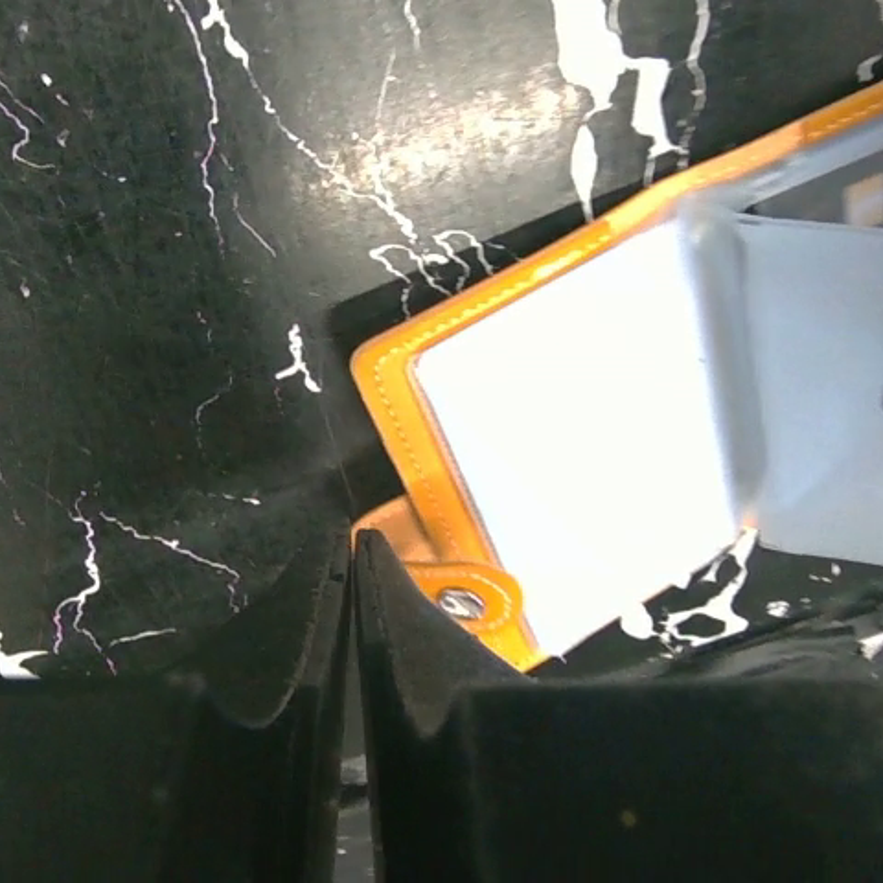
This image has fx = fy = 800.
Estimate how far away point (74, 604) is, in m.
0.19
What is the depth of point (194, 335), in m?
0.16
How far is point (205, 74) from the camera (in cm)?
13.4
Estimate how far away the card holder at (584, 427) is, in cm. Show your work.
Real span ≈ 9.1 cm
Opposite edges: (687, 171), (861, 557)
Span in the image = √((861 − 687)² + (557 − 171)²) = 423 px
Depth = focal length × real span ÷ span in the image = 800 × 9.1 ÷ 423 = 17.2 cm
